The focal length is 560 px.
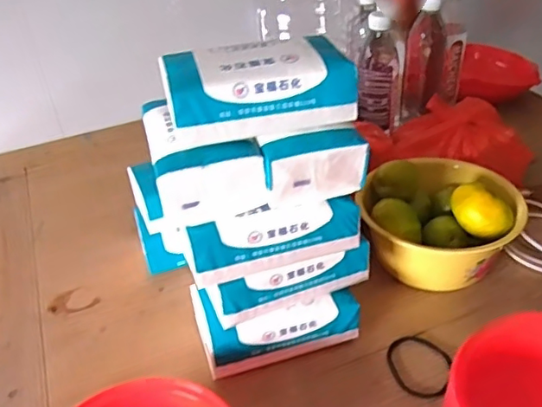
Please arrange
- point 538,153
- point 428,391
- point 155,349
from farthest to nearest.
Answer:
point 538,153 → point 155,349 → point 428,391

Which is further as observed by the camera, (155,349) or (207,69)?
(155,349)

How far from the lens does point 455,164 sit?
0.674 meters

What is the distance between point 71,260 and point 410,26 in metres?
0.606

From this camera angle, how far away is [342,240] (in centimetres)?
51.8

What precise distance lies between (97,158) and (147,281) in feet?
1.103

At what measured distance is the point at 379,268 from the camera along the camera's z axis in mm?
654

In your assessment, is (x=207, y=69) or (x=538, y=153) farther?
(x=538, y=153)

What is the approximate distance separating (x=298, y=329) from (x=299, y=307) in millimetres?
21

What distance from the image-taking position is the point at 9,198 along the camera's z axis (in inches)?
34.35

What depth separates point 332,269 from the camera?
54.9cm

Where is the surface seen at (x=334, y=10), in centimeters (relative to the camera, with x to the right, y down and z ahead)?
(9.8, -29.9, 86.6)

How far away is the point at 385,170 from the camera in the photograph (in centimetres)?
65.9

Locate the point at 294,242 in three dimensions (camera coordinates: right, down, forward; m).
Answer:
(0.021, 0.035, 0.501)

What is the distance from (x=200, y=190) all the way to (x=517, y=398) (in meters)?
0.309

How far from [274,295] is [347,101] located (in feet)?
0.639

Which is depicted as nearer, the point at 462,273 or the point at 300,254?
the point at 300,254

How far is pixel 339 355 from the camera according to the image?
0.576 m

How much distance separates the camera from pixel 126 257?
72.1 cm

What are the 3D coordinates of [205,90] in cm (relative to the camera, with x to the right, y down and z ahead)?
(-5.2, -9.0, 44.2)

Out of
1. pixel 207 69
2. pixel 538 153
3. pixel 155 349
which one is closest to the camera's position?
pixel 207 69

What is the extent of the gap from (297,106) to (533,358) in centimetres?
28.7

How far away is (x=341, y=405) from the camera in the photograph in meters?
0.535
